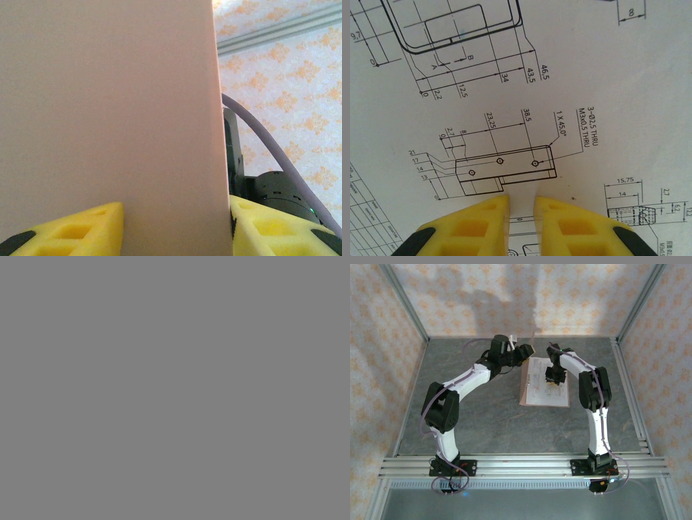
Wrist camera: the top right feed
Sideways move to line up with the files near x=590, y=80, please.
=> 22 mm right
